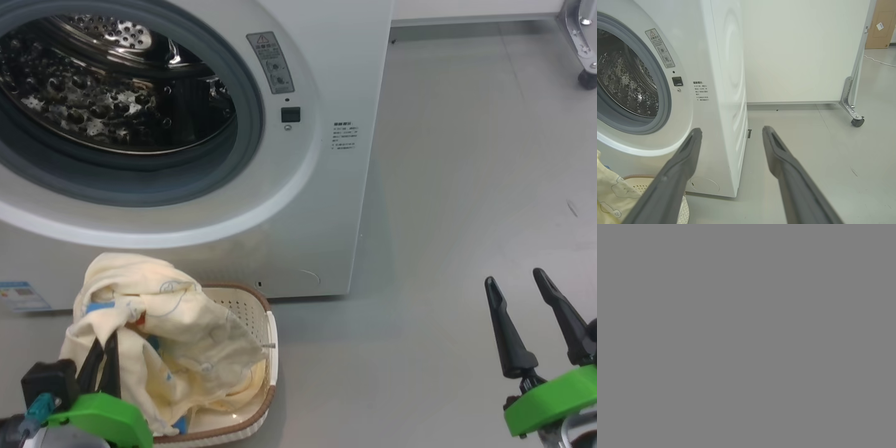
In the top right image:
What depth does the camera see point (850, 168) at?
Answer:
Looks like 68.5 centimeters.
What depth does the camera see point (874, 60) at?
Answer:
Looks like 180.6 centimeters.
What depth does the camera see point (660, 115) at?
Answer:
Looks like 40.4 centimeters.
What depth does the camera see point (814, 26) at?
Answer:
Looks like 80.0 centimeters.
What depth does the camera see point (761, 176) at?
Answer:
Looks like 66.3 centimeters.
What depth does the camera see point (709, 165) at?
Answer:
Looks like 46.9 centimeters.
